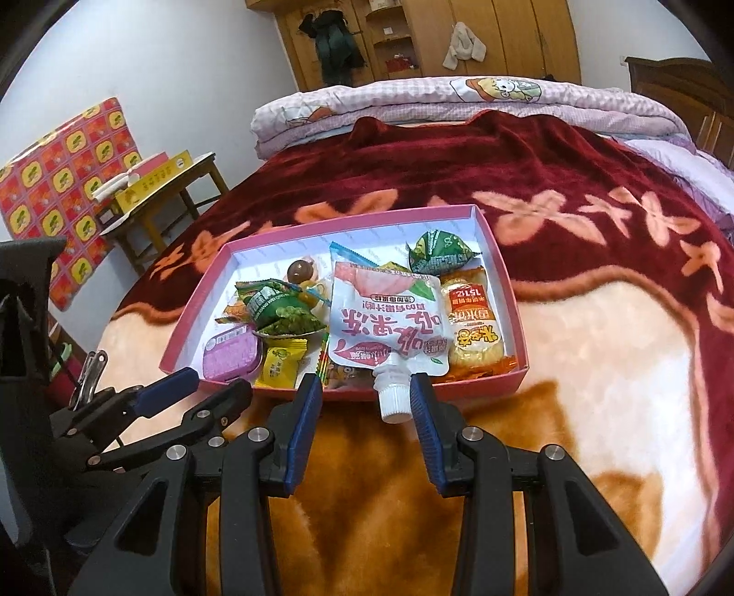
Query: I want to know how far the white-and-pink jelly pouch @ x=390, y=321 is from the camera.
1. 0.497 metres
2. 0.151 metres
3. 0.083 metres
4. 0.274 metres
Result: 2. 0.151 metres
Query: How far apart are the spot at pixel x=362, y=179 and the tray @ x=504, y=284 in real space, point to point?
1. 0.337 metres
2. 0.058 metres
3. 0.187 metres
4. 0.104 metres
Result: 1. 0.337 metres
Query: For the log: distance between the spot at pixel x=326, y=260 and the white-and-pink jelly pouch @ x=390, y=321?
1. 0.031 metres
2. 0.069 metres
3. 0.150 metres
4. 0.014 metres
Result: 3. 0.150 metres
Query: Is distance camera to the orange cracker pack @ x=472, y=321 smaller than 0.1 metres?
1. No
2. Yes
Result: 1. No
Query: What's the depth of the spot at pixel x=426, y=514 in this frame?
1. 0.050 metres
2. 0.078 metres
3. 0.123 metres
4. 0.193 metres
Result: 3. 0.123 metres
